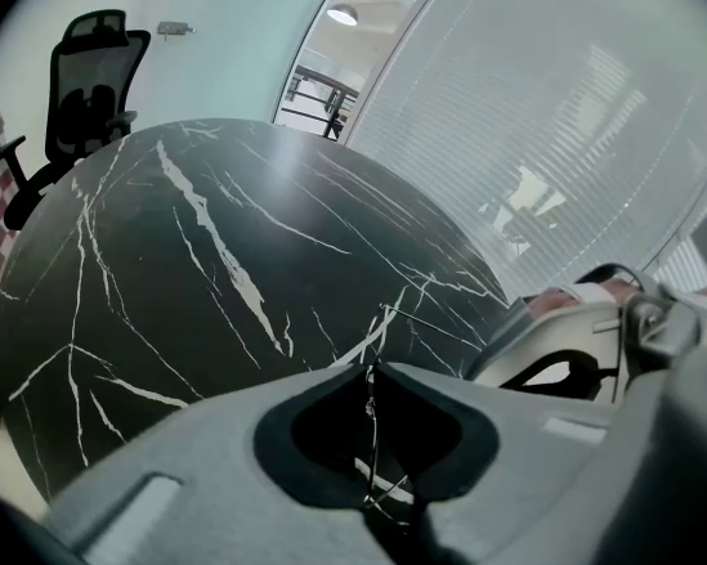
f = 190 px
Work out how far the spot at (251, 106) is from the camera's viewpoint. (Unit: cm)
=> Close to 101.5 centimetres.
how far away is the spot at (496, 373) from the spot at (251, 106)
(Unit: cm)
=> About 181.5 centimetres apart.
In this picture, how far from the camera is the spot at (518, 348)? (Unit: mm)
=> About 83 millimetres.
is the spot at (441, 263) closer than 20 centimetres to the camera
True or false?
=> false
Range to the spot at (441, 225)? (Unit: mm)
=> Roughly 437 millimetres from the viewpoint.
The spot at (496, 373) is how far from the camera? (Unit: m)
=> The camera is 0.091 metres from the spot at (496, 373).
